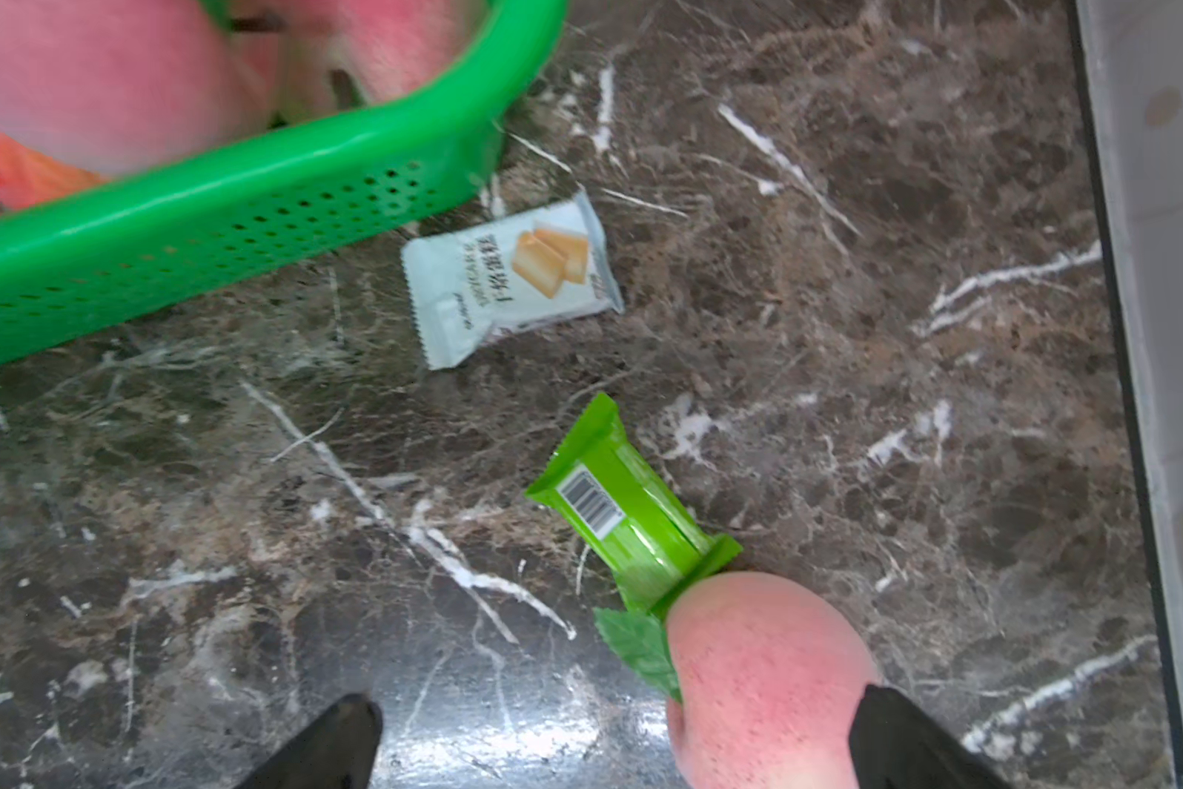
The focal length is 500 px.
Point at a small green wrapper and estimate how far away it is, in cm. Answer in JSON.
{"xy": [600, 483], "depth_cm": 20.1}
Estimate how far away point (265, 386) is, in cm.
21.3
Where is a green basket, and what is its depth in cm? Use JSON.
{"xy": [426, 140], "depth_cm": 12.6}
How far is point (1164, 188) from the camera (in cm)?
26.9
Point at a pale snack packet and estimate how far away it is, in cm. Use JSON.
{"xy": [511, 276], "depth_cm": 20.7}
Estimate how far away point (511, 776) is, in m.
0.209
